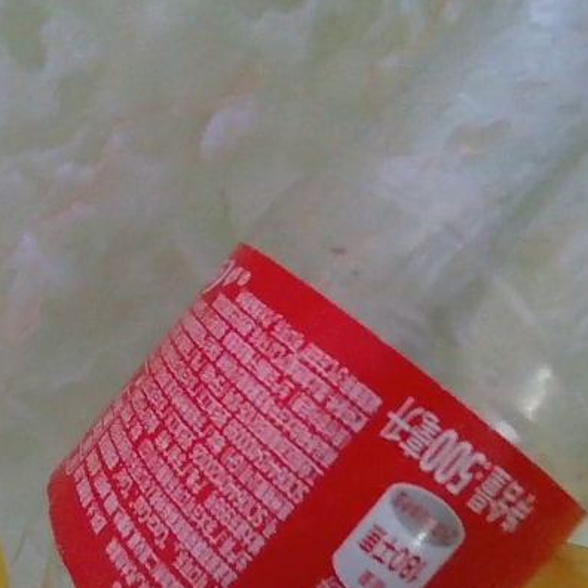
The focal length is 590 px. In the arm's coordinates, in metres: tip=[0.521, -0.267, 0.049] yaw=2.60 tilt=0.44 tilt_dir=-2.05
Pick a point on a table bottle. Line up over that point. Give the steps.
Table bottle: at (327, 527)
Where the gripper would land: (259, 530)
Offset right in the image ≈ 0.008 m
Offset up in the image ≈ 0.012 m
Image right, in the arm's axes = (cos(yaw), sin(yaw)) = (cos(2.60), sin(2.60)) = (-0.857, 0.516)
Image up, in the arm's axes = (-sin(yaw), cos(yaw)) = (-0.516, -0.857)
Move = offset right × image right + offset up × image up = 0.008 × (-0.857, 0.516) + 0.012 × (-0.516, -0.857) = (-0.013, -0.006) m
Target = tip + move = (0.521, -0.267) + (-0.013, -0.006) = (0.508, -0.273) m
Distance to move = √((-0.013)² + (-0.006)²) = 0.014 m
Lined up before moving (within 0.02 m)? 0.014 < 0.02, so yes
